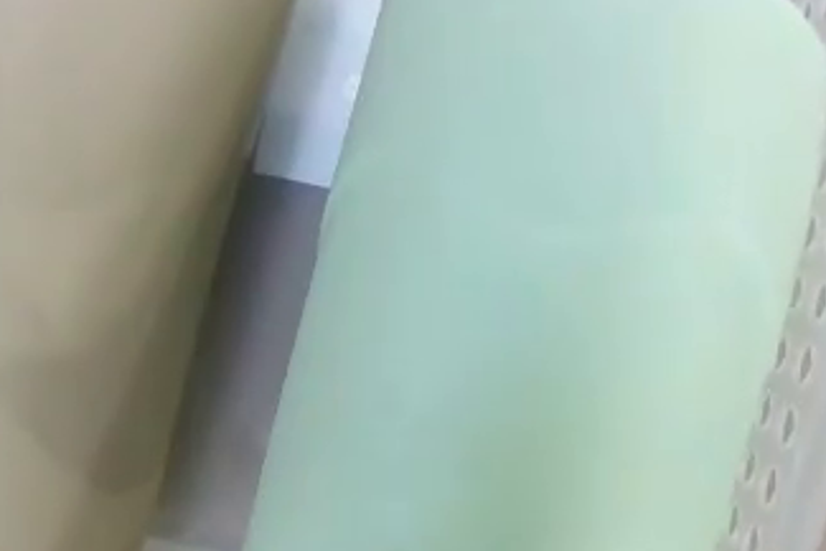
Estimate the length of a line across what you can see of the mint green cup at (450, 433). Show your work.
Actual size ≈ 6.4 cm
Opposite edges: (286, 393), (727, 503)
Size in pixels = sqrt((727 - 286)^2 + (503 - 393)^2) = 455 px
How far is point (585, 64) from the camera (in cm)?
10.9
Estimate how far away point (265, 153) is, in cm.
22.5
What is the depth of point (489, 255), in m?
0.11
